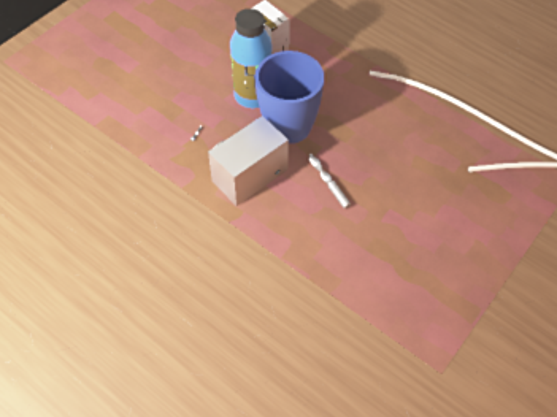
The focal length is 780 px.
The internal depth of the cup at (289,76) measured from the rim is 3 in.
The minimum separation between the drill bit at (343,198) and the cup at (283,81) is 1 in.
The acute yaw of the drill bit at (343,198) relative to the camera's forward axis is 29°.
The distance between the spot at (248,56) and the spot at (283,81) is 2 in.
